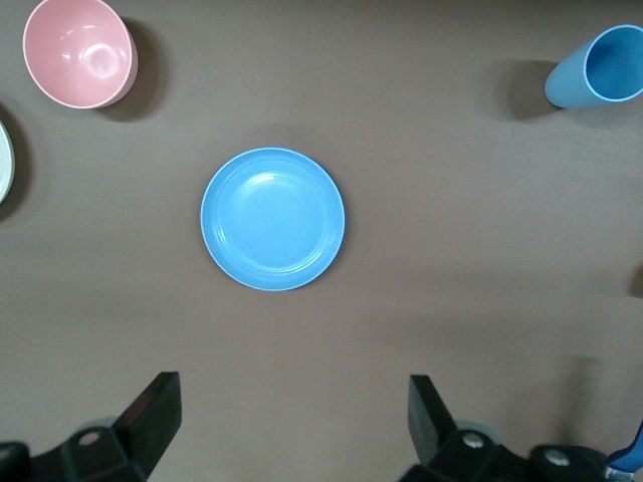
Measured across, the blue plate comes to 199 mm.
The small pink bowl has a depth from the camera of 518 mm.
